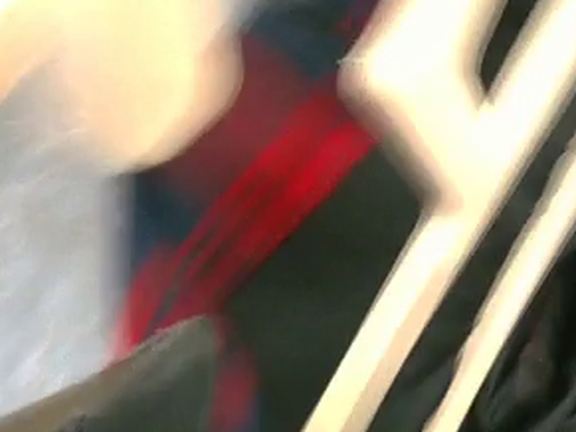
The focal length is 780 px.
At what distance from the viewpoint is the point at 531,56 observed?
168 millimetres

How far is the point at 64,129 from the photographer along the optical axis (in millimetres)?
533

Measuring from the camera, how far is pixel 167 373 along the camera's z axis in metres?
0.125

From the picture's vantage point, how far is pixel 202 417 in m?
0.145

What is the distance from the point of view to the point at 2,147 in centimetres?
54.2

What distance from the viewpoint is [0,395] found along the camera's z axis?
0.507 metres

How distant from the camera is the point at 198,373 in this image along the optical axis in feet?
0.462

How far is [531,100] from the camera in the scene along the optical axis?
6.79 inches

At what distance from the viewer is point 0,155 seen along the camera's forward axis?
54.1cm
